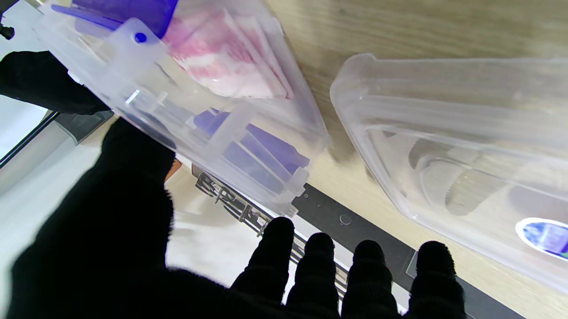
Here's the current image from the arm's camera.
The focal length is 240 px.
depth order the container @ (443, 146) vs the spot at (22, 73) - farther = spot at (22, 73)
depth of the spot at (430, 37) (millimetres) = 65
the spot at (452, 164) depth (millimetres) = 101
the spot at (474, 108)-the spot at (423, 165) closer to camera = spot at (474, 108)
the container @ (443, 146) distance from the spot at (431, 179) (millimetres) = 31
